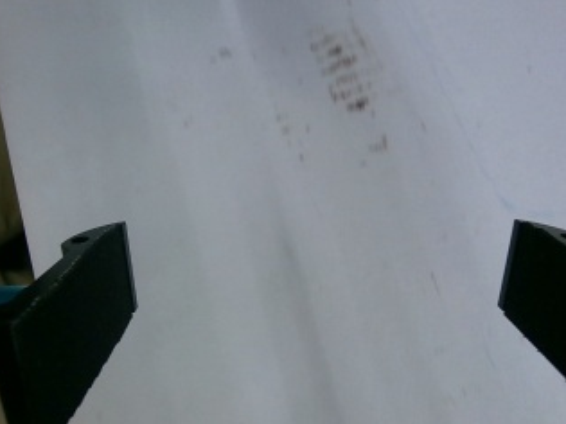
Q: depth from camera for point (221, 115)
Give it in m. Number only.
A: 0.269
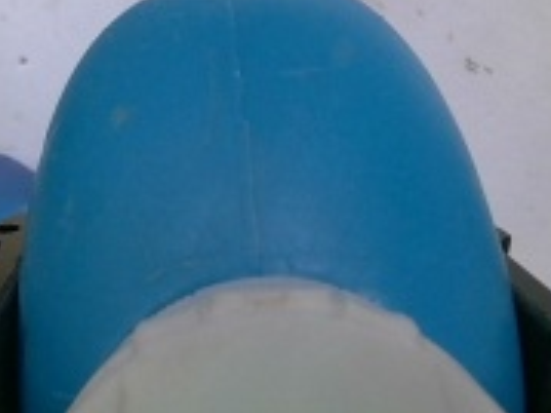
Q: depth from camera for point (133, 72)
Give it in m. Number only.
A: 0.097
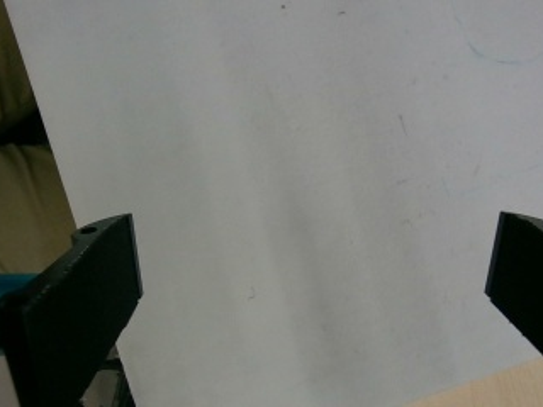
Q: depth from camera for point (481, 345)
Give it in m. Number only.
A: 0.249
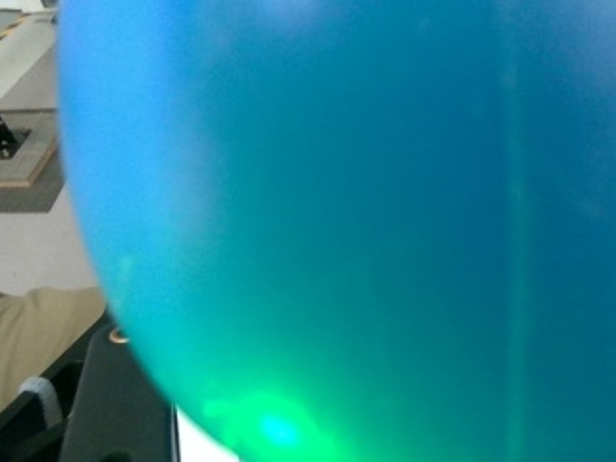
Q: depth from camera for point (33, 364)
Give it in m. Number only.
A: 0.396
